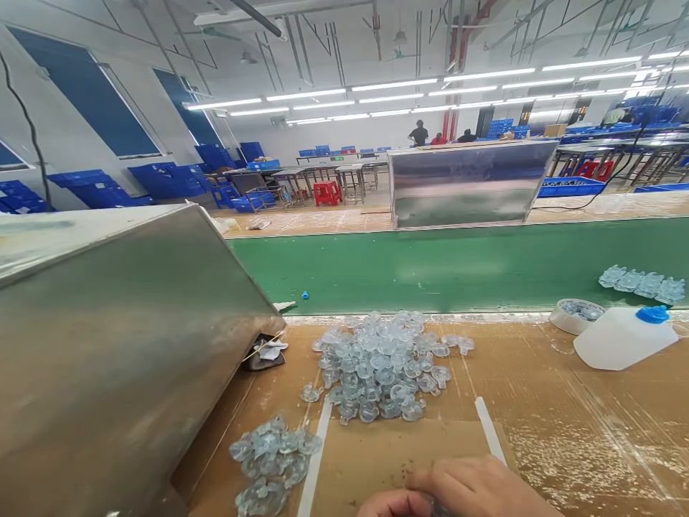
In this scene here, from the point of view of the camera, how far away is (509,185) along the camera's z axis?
0.808 metres

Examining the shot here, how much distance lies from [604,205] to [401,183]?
3.271ft

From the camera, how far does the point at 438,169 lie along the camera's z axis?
2.614ft

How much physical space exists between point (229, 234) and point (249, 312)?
3.383ft

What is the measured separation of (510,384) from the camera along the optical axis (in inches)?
13.78

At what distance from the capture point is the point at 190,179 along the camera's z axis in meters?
7.039

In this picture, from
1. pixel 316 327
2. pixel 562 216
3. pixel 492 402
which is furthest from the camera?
pixel 562 216

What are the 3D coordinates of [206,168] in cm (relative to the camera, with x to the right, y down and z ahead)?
(-418.8, -371.3, 762.6)

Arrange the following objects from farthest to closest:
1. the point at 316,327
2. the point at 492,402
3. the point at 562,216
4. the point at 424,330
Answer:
the point at 562,216, the point at 316,327, the point at 424,330, the point at 492,402

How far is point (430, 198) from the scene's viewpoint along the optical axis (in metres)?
0.907

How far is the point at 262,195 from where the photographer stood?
427.6cm

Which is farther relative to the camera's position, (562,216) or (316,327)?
(562,216)

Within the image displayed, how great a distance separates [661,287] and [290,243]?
122.9cm

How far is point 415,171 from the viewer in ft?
2.678

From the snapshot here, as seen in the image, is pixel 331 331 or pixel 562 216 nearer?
pixel 331 331

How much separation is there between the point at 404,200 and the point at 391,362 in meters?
0.804

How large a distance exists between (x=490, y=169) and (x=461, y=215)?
247 millimetres

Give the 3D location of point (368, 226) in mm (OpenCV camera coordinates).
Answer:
(121, -206, 1088)

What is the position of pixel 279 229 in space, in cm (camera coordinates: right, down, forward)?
(-32.7, -19.5, 121.7)

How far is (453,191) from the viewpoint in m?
0.860

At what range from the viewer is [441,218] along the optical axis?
0.953 m

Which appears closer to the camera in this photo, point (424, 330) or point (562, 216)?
point (424, 330)

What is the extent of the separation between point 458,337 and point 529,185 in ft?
2.842
